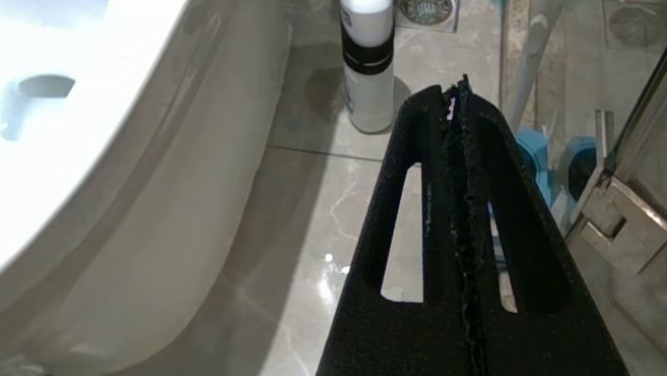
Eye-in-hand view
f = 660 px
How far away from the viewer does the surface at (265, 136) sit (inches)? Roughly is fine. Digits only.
35

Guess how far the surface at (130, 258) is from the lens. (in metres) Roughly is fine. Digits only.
0.65

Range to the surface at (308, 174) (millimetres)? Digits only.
870

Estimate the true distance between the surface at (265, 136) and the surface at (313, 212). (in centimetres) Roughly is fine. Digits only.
13

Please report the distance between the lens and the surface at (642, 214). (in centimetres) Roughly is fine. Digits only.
44

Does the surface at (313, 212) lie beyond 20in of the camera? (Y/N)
Y.

